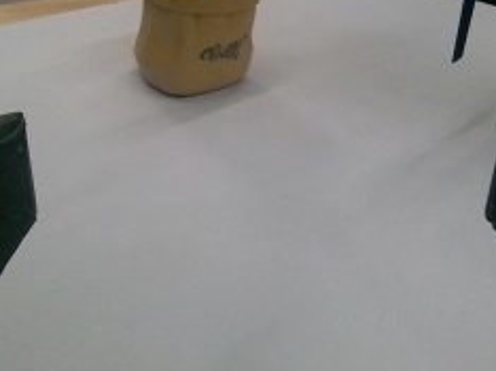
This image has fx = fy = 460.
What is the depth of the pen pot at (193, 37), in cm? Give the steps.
Physical size ≈ 7.5 cm
Opposite edges: (142, 19), (251, 35)
Size in the image = √((251 - 142)² + (35 - 19)²) = 110 px
Distance from the camera = focal length × physical size / size in the image = 460 × 7.5 / 110 = 31.4 cm
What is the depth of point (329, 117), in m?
0.313
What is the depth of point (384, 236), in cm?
22.4
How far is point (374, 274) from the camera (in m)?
0.204
